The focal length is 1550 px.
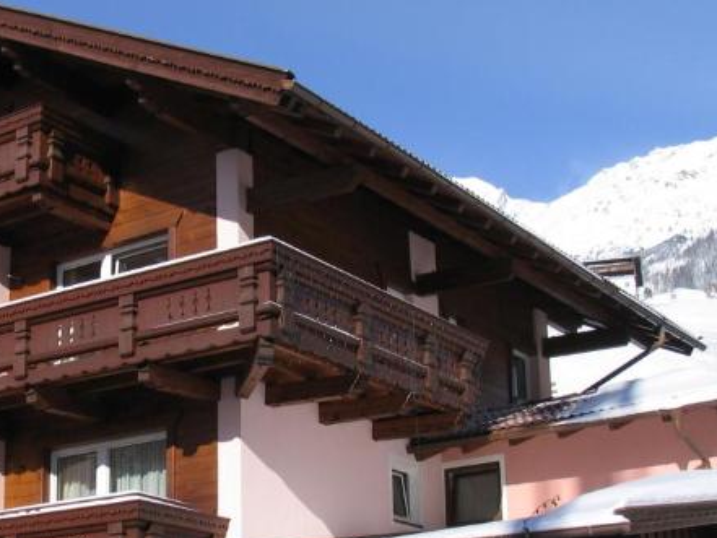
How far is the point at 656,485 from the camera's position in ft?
64.2

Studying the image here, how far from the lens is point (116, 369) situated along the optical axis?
20.0 meters

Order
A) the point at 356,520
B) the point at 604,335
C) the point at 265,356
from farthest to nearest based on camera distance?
the point at 604,335 → the point at 356,520 → the point at 265,356

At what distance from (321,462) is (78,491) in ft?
11.7

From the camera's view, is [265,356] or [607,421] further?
[607,421]

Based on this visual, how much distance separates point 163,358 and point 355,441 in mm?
4258

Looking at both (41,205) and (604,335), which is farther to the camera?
(604,335)

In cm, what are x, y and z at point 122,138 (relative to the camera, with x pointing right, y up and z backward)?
(-343, 190, -2251)

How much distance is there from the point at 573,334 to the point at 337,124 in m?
11.1

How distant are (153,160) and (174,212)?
40.5 inches

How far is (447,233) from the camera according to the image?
24757 millimetres

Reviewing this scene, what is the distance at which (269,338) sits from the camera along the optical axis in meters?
18.9

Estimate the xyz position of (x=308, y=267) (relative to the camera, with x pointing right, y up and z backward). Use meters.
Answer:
(-0.64, 0.02, -19.70)

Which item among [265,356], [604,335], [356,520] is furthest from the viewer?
[604,335]

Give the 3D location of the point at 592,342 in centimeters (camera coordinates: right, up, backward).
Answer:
(429, -136, -2942)

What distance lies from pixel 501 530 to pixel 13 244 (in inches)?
377

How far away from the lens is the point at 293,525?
2108 cm

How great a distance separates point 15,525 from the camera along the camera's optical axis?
20.1m

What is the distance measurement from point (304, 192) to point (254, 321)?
10.4ft

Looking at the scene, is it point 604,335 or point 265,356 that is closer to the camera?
point 265,356

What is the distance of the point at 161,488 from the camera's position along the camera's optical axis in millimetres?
21280

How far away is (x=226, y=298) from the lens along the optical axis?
63.4 ft

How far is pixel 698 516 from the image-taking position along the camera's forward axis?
18.9 metres
